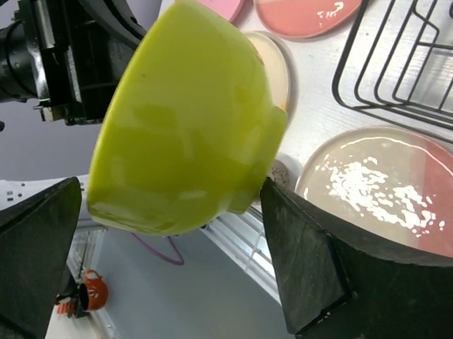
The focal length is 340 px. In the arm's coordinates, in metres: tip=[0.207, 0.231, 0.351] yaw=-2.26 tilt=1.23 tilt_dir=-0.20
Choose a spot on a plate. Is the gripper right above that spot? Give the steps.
Plate: pixel (382, 178)
Where the gripper would land: (441, 183)
Error right in the picture ~ -0.057 m
Error up in the picture ~ 0.006 m
Picture right, in the arm's axes = (cos(yaw), sin(yaw)) = (cos(-2.26), sin(-2.26)) = (-0.636, -0.772)
Picture up, in the arm's axes = (-sin(yaw), cos(yaw)) = (0.772, -0.636)
Move = error right * picture right + error up * picture up = -0.057 * (-0.636, -0.772) + 0.006 * (0.772, -0.636) = (0.041, 0.040) m
New position = tip + move = (0.207, 0.231) + (0.041, 0.040) = (0.248, 0.271) m
Distance to move = sqrt(0.041**2 + 0.040**2) = 0.057 m
Lined up (within 0.02 m)? 0.057 >= 0.02, so no
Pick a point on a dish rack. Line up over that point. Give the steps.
Dish rack: pixel (394, 73)
Where the gripper would land: (441, 183)
Error right in the picture ~ -0.037 m
Error up in the picture ~ 0.127 m
Picture right, in the arm's axes = (cos(yaw), sin(yaw)) = (cos(-2.26), sin(-2.26)) = (-0.636, -0.772)
Picture up, in the arm's axes = (-sin(yaw), cos(yaw)) = (0.772, -0.636)
Move = error right * picture right + error up * picture up = -0.037 * (-0.636, -0.772) + 0.127 * (0.772, -0.636) = (0.122, -0.052) m
New position = tip + move = (0.207, 0.231) + (0.122, -0.052) = (0.329, 0.179) m
Distance to move = sqrt(0.122**2 + (-0.052)**2) = 0.133 m
Lined up already (within 0.02 m)? 0.133 >= 0.02, so no
